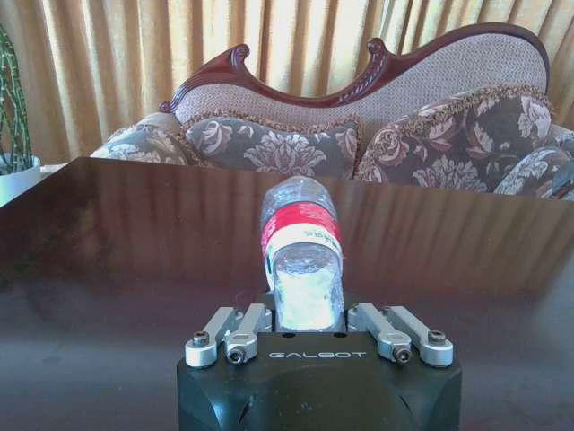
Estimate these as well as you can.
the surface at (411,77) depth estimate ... 1.50 m
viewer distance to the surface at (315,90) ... 2.04 m
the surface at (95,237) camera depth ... 0.31 m
